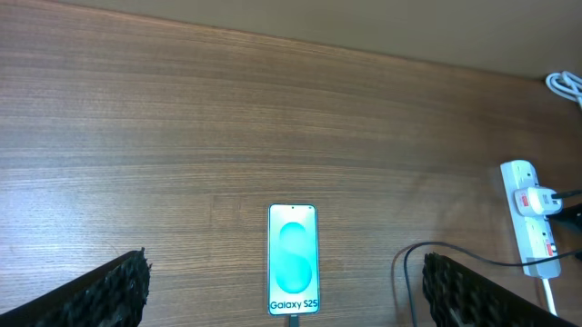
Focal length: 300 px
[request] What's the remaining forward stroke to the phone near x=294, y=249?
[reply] 24.5 centimetres
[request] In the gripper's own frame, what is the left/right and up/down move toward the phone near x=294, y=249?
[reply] right by 0.4 centimetres, down by 21.5 centimetres
